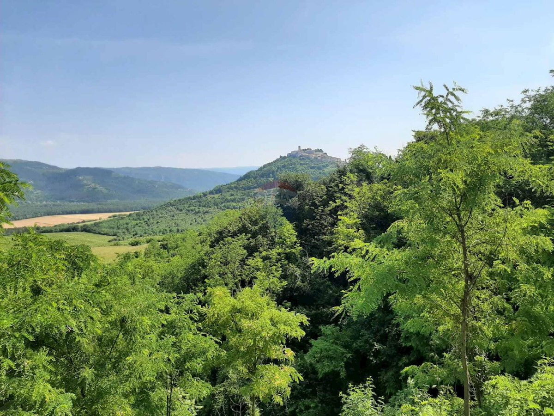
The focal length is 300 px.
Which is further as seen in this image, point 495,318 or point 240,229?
point 240,229

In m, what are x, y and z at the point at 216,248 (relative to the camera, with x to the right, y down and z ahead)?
(-5.68, 3.78, 28.38)

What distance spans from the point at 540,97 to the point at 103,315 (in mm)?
28661

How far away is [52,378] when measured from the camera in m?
5.21

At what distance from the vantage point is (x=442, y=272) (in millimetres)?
4262

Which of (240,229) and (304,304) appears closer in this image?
(304,304)

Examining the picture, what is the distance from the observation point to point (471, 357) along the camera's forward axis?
6.59 m

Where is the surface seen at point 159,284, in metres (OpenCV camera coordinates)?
(-11.64, 7.61, 30.03)

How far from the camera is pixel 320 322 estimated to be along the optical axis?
20516mm

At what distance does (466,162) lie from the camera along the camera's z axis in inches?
155

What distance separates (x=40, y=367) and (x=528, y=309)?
8250mm

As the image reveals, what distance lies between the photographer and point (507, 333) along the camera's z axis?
5.52 m

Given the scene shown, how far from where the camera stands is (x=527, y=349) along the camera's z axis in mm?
5977

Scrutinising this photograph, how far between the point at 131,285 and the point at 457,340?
741 cm

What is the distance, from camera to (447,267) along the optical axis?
4.28m

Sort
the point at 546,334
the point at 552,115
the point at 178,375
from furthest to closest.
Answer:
the point at 552,115 → the point at 178,375 → the point at 546,334

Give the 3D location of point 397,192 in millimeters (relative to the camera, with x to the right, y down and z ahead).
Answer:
(1887, -243, 4758)

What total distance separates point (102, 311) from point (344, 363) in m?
12.4

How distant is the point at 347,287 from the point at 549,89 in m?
21.1

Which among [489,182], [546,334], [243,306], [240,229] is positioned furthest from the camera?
[240,229]

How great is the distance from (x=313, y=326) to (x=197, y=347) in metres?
13.2

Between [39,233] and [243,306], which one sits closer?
[39,233]

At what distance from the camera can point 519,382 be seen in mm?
5051
